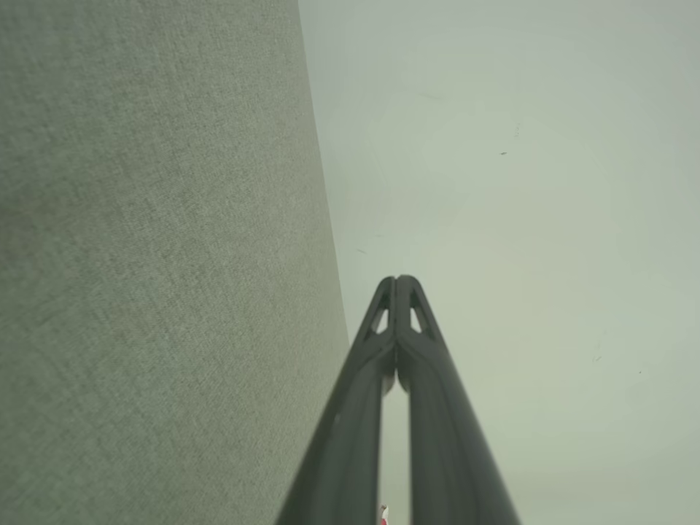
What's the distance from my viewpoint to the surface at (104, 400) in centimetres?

15.7 centimeters from the camera.

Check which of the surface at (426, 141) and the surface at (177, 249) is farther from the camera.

I think the surface at (426, 141).

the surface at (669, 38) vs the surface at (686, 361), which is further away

the surface at (686, 361)

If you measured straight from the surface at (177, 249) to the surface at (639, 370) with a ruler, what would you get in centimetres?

76.0 centimeters or so.

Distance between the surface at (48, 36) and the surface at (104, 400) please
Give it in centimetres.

It comes to 14.3 centimeters.

